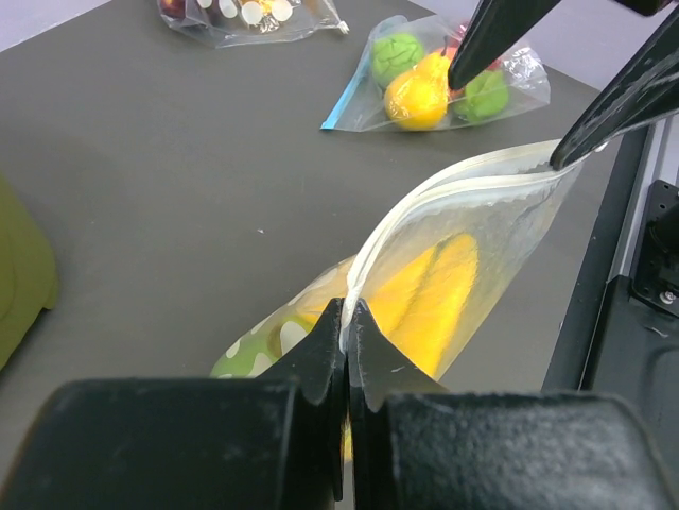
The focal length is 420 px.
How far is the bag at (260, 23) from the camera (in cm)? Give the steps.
Real size ≈ 24.1 cm
Edge pixels: (166, 23), (345, 23)
Apparent size = 345 - 166 = 179 px
Distance = focal length · real size / apparent size = 420 · 24.1 / 179 = 56.5 cm
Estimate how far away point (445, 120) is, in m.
0.502
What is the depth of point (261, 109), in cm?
50.1
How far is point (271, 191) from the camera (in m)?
0.440
